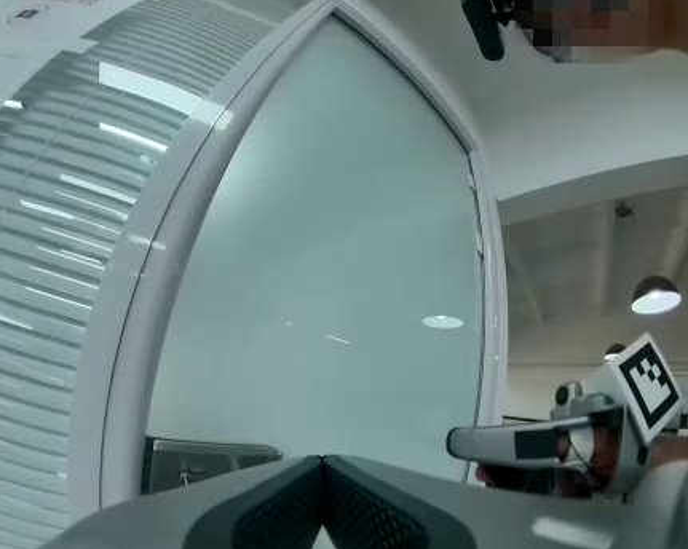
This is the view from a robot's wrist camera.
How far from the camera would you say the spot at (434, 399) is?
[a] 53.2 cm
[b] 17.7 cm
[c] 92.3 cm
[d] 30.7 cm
a
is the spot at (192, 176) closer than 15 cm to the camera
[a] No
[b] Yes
a
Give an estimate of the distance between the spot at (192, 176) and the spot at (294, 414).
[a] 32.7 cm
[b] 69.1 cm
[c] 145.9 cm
a
